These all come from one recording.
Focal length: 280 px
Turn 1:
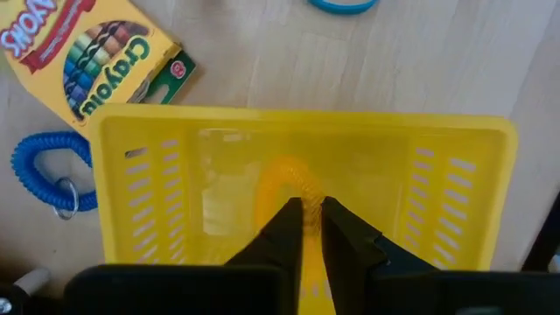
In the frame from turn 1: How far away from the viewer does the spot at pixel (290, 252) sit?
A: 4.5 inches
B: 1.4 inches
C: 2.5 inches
C: 2.5 inches
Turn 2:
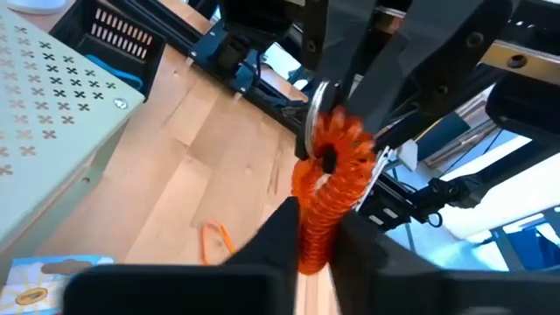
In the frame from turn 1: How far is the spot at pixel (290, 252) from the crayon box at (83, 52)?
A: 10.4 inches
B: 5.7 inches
B: 5.7 inches
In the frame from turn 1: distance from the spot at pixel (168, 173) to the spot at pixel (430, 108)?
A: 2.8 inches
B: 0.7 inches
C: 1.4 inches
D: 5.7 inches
D: 5.7 inches
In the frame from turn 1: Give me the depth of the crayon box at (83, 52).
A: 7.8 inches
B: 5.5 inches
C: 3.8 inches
B: 5.5 inches
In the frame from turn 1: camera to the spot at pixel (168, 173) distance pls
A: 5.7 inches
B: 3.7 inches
A: 5.7 inches
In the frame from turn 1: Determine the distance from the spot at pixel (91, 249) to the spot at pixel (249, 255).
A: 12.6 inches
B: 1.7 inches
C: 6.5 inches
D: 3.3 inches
C: 6.5 inches
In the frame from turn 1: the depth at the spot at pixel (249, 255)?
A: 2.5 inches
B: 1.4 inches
A: 2.5 inches
